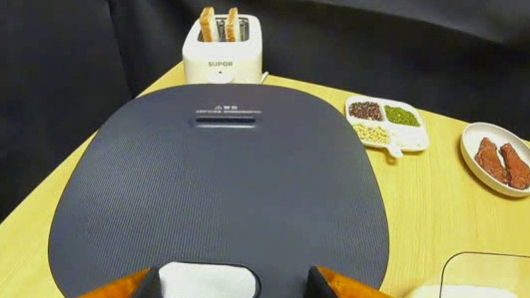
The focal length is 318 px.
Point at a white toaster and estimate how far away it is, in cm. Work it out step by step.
Pixel: (223, 47)
Endpoints: (182, 46), (261, 45)
Apparent size = √((261 - 182)² + (46 - 45)²) = 79 px
Real size ≈ 11.0 cm
Distance = focal length · real size / apparent size = 318 · 11.0 / 79 = 44.3 cm
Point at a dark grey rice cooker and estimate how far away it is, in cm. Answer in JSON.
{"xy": [219, 191], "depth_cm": 19.2}
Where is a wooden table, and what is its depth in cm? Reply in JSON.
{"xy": [455, 212], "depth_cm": 34.9}
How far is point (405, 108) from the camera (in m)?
0.54
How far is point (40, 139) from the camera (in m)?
0.69
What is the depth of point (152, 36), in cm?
77.4
